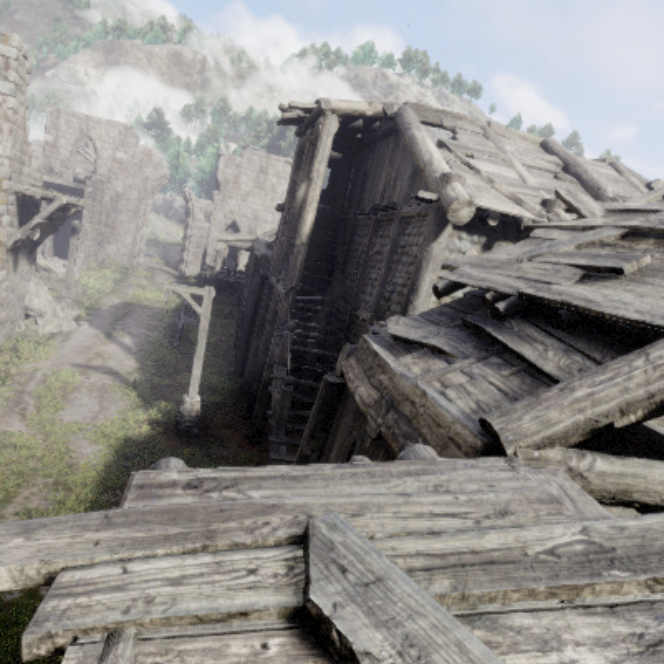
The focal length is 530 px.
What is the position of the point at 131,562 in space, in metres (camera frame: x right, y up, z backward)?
(-0.96, -1.11, -2.39)

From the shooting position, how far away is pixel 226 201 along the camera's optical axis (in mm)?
45316

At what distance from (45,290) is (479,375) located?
84.3ft

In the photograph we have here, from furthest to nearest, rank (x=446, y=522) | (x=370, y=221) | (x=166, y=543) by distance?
1. (x=370, y=221)
2. (x=446, y=522)
3. (x=166, y=543)

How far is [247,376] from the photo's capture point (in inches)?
850

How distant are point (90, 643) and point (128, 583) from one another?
0.33m

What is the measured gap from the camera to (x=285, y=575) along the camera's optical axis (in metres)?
2.29

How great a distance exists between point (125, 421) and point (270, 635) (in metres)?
16.0

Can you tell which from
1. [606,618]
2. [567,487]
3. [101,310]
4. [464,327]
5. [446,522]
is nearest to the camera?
[606,618]

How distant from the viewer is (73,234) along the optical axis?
1076 inches

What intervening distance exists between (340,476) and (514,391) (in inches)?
94.1

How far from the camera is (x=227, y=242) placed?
37685 mm

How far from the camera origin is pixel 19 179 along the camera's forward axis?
21.5 meters

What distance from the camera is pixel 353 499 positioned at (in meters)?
3.09

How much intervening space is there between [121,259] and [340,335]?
32.9 meters

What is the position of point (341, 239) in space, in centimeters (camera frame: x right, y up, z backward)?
(33, 337, -2034)

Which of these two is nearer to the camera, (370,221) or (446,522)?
(446,522)

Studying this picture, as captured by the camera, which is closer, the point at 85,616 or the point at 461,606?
the point at 85,616

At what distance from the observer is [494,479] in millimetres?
3456

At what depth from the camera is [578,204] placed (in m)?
8.62

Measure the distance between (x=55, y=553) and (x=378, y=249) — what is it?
46.3 ft

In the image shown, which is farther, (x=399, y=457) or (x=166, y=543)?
(x=399, y=457)

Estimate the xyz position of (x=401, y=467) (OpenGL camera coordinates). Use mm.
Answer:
(473, -941, -3580)
